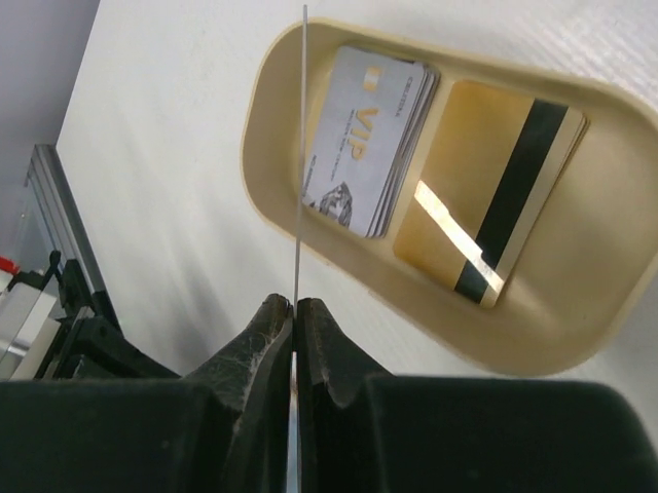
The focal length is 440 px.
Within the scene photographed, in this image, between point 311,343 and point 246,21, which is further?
point 246,21

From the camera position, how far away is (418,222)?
0.679 feet

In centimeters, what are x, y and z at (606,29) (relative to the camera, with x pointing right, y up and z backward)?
(9.8, 7.8, -16.2)

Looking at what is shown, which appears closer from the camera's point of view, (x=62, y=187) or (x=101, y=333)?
(x=101, y=333)

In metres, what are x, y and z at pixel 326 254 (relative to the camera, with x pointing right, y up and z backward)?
(-0.002, -0.004, -0.215)

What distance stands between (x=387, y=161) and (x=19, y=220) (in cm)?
69.8

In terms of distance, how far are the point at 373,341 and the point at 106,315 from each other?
1.225 ft

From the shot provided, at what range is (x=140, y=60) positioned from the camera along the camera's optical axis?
0.384m

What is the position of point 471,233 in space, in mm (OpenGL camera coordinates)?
(60, 5, -192)

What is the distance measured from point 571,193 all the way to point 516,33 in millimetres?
69

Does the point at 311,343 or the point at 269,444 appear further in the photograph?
the point at 311,343

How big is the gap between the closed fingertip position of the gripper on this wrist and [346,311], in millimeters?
112

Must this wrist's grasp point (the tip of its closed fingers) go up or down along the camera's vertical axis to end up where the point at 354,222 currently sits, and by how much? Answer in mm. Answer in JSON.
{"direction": "up", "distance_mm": 30}

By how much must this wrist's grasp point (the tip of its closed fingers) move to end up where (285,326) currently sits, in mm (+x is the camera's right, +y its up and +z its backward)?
(1, -1, 44)

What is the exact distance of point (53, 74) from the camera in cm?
53.2

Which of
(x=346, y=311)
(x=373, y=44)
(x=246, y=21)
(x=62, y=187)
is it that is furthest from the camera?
(x=62, y=187)

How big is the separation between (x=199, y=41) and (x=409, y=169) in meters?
0.212

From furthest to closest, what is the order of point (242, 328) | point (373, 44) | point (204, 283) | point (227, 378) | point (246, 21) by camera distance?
point (204, 283) → point (242, 328) → point (246, 21) → point (373, 44) → point (227, 378)

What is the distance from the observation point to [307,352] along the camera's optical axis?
0.090 metres

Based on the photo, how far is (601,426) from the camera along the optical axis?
33mm

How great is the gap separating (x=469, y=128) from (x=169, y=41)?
10.81 inches

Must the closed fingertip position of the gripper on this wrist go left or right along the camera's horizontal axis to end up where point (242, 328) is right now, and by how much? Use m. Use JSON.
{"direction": "left", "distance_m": 0.053}

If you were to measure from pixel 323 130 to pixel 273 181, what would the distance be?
0.040 metres

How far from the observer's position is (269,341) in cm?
9.4

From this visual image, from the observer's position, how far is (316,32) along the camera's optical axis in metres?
0.213

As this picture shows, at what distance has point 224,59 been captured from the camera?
0.305m

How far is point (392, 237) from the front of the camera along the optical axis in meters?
0.220
